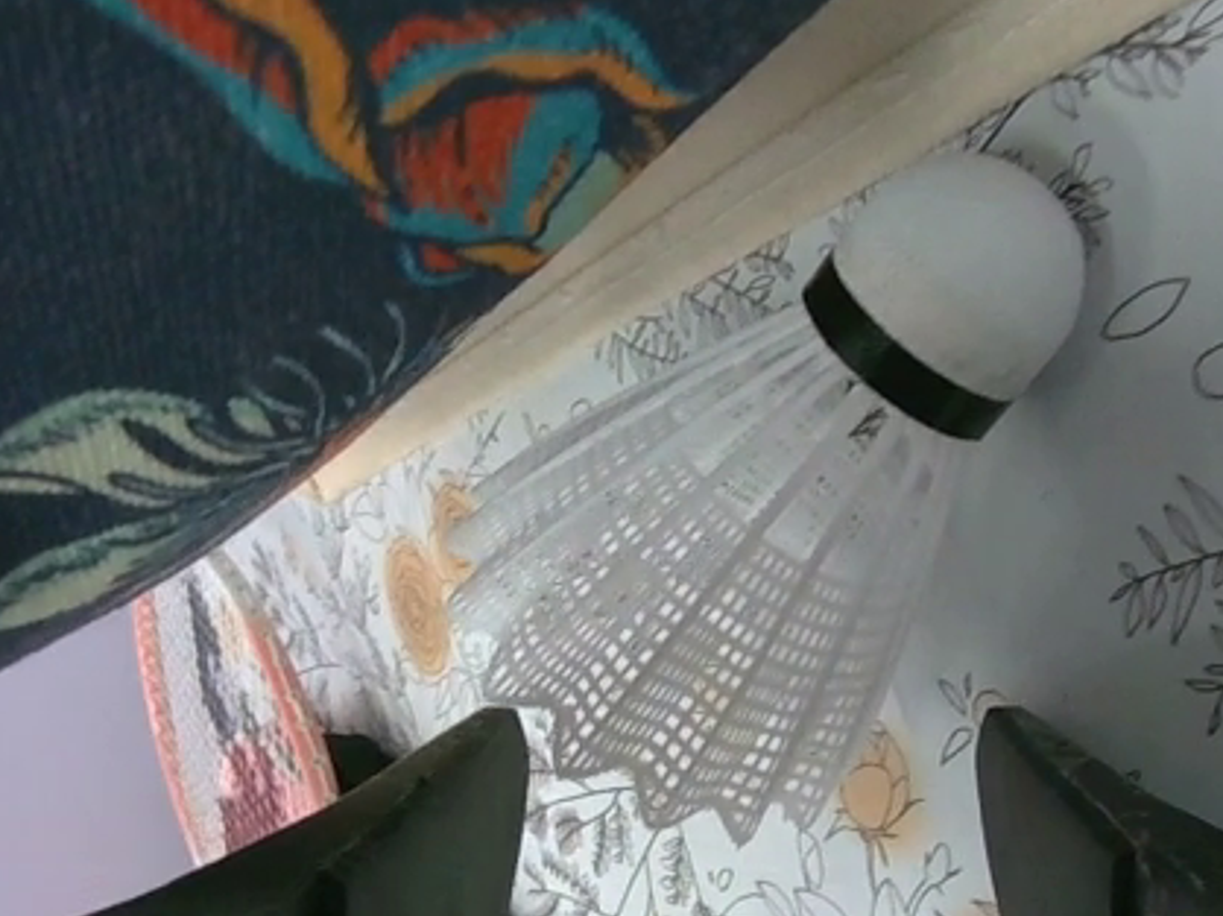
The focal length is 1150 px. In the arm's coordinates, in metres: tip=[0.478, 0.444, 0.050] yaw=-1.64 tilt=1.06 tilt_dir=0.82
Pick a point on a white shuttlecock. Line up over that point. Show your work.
White shuttlecock: pixel (650, 589)
Spot straight below the gripper: (908, 694)
Error right in the picture ≈ -0.003 m
Error up in the picture ≈ 0.023 m
Picture right, in the arm's axes = (cos(yaw), sin(yaw)) = (cos(-1.64), sin(-1.64)) = (-0.069, -0.998)
Picture up, in the arm's axes = (-sin(yaw), cos(yaw)) = (0.998, -0.069)
Move = error right × picture right + error up × picture up = -0.003 × (-0.069, -0.998) + 0.023 × (0.998, -0.069) = (0.023, 0.001) m
Target = tip + move = (0.478, 0.444) + (0.023, 0.001) = (0.501, 0.445) m
Distance to move = √(0.023² + 0.001²) = 0.023 m
Already lined up (within 0.02 m)? 0.023 ≥ 0.02, so no
